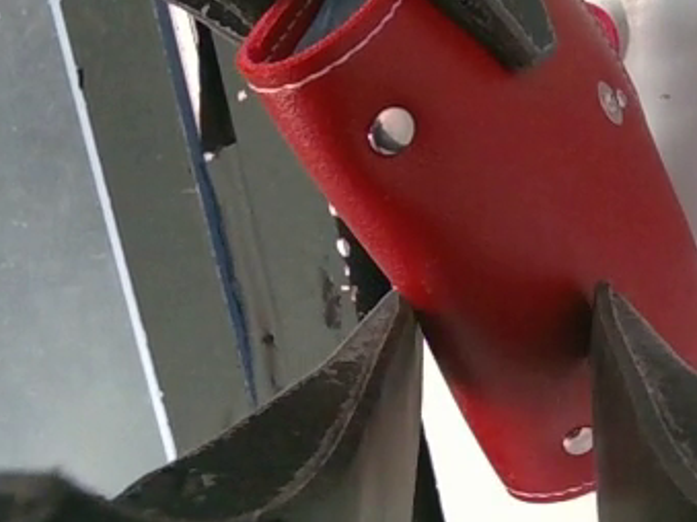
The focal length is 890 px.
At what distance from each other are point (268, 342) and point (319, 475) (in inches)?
9.51

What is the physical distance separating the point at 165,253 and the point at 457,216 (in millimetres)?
233

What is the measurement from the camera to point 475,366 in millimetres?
141

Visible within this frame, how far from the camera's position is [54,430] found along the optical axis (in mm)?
447

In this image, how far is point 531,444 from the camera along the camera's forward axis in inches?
5.91

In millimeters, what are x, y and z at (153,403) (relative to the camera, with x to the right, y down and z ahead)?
(-75, 57, 378)

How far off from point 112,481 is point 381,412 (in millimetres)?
352

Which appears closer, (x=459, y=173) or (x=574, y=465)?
(x=459, y=173)

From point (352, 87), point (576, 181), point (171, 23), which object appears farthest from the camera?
point (171, 23)

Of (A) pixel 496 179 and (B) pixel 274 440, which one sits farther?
(A) pixel 496 179

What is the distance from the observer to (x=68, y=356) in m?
0.418

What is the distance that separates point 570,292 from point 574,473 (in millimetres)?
36

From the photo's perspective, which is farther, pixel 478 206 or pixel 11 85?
pixel 11 85

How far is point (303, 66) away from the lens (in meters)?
0.113

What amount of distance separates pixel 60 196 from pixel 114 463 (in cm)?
11.9

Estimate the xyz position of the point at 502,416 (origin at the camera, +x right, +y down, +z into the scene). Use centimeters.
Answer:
(2.6, 2.6, 14.7)

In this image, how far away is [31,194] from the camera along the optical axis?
404 mm

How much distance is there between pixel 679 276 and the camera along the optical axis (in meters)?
0.156

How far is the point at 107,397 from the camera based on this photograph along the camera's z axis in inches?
15.90

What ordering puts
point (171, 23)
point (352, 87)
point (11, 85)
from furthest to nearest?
point (11, 85) > point (171, 23) > point (352, 87)

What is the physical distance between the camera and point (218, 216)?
32.0cm

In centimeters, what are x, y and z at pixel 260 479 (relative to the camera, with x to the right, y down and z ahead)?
(-0.7, 1.8, 7.8)
